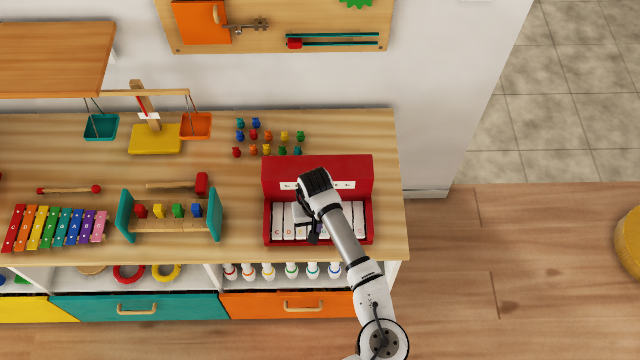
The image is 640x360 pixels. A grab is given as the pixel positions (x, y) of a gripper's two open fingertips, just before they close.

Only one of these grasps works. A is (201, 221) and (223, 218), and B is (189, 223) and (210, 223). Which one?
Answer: A

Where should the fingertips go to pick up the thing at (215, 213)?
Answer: [[202, 208], [225, 211]]

